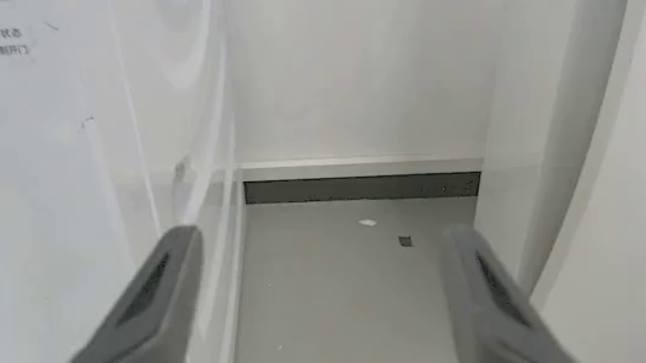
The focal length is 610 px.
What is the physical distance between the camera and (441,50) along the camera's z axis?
0.799 metres

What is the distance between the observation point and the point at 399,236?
0.858 metres

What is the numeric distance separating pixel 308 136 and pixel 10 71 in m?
0.649

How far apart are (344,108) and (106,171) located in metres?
0.606

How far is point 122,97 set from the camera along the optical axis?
29.3 cm

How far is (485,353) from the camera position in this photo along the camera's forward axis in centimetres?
8.5

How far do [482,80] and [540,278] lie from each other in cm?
34.1

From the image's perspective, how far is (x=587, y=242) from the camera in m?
0.517

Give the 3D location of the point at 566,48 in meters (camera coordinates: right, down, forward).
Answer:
(0.186, -0.101, 0.469)

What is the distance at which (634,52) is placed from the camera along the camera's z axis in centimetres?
41.6

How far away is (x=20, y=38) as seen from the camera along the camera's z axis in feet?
0.743

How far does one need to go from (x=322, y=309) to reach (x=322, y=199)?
234mm

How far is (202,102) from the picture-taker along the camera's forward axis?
0.535 meters

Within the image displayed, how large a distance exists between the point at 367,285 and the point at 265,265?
0.142 m

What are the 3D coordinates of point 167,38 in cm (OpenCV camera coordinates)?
(-10.3, -9.5, 40.3)

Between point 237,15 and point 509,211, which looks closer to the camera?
point 509,211

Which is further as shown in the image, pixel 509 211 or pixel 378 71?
pixel 378 71

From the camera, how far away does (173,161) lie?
0.403 metres

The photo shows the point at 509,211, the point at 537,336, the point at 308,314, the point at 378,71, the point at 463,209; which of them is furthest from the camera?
the point at 463,209

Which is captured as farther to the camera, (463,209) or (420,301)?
(463,209)

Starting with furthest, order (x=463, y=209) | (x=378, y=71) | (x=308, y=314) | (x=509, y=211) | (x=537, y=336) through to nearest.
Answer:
(x=463, y=209), (x=378, y=71), (x=308, y=314), (x=509, y=211), (x=537, y=336)

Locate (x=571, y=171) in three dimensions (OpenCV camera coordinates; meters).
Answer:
(0.215, -0.009, 0.528)

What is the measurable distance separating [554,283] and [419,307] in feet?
0.733
